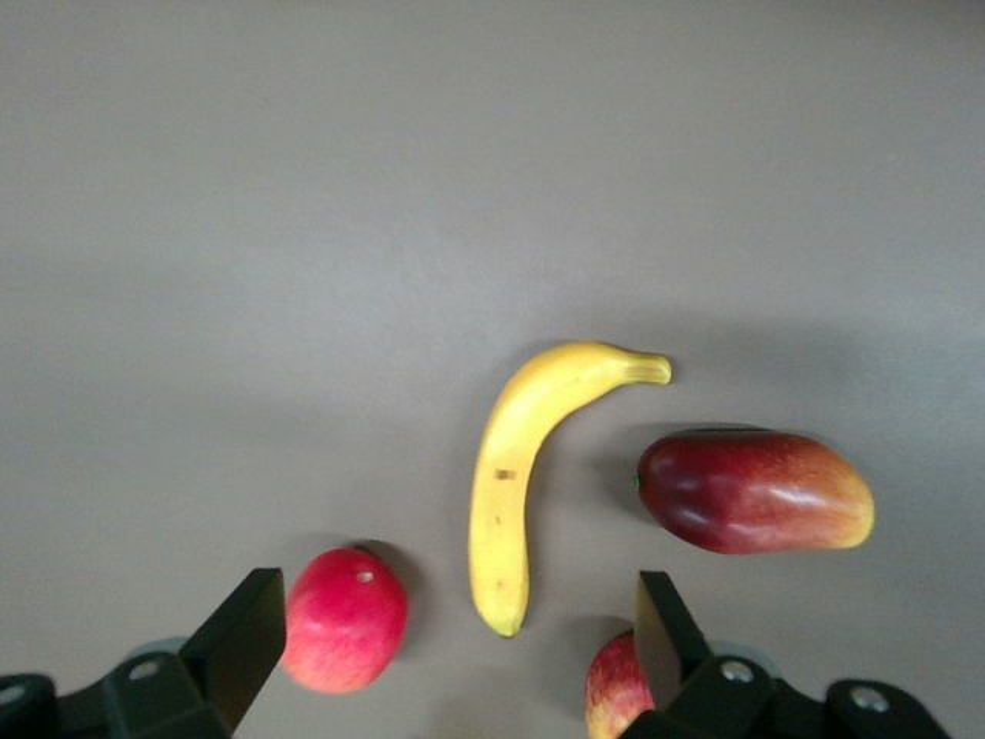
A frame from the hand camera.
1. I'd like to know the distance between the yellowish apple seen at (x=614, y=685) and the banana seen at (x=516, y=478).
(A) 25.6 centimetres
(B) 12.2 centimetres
B
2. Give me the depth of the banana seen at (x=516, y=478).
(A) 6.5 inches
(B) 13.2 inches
B
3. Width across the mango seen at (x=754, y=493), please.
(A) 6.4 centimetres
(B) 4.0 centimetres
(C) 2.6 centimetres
A
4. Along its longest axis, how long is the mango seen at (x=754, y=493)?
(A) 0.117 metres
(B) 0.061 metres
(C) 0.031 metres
A
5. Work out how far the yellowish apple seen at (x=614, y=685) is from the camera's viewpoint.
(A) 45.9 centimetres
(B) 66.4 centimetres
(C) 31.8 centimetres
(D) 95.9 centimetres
C
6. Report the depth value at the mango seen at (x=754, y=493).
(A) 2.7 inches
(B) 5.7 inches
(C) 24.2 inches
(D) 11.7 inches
D
